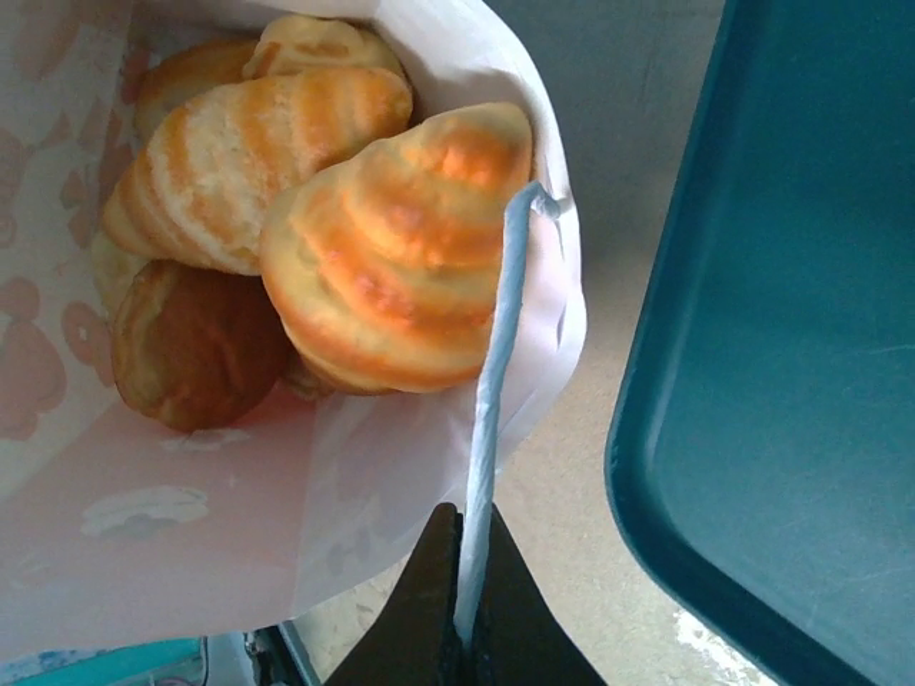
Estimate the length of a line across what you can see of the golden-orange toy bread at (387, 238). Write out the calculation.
Real size ≈ 7.4 cm
Endpoints: (350, 391), (414, 129)
Size in pixels = √((414 − 350)² + (391 − 129)²) = 270 px
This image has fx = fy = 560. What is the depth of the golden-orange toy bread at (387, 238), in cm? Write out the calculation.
Depth = focal length × real size ÷ size in pixels = 560 × 7.4 ÷ 270 = 15.3 cm
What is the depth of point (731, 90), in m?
0.152
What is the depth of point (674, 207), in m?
0.161
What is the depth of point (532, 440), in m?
0.228
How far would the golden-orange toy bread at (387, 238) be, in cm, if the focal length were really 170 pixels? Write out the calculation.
Depth = focal length × real size ÷ size in pixels = 170 × 7.4 ÷ 270 = 4.7 cm
